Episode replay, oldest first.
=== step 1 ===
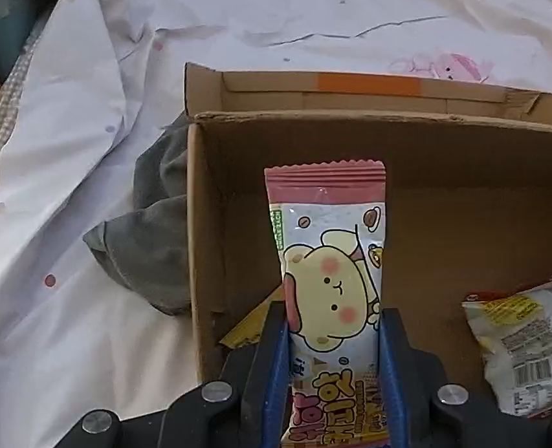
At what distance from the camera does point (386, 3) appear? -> about 0.631 meters
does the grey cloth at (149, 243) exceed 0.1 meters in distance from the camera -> yes
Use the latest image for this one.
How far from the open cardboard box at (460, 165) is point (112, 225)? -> about 0.245 meters
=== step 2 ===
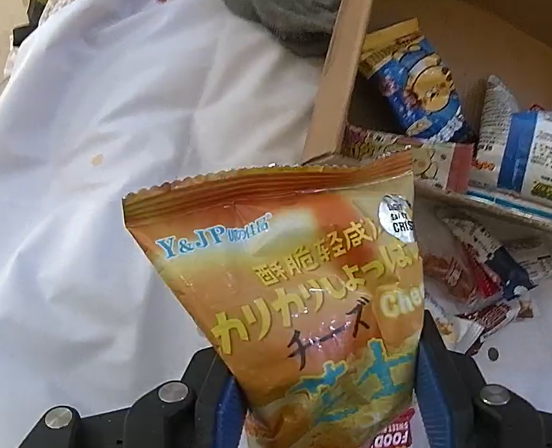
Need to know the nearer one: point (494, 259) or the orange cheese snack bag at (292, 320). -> the orange cheese snack bag at (292, 320)
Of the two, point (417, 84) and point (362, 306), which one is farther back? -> point (417, 84)
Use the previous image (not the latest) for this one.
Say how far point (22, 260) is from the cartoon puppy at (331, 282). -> about 0.279 meters
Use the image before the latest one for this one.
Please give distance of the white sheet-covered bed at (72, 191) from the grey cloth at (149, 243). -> about 0.104 meters
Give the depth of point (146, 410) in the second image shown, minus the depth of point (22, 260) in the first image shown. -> -0.204 meters
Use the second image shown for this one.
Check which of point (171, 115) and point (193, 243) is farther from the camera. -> point (171, 115)
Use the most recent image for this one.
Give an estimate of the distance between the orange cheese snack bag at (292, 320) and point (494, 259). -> about 0.212 meters
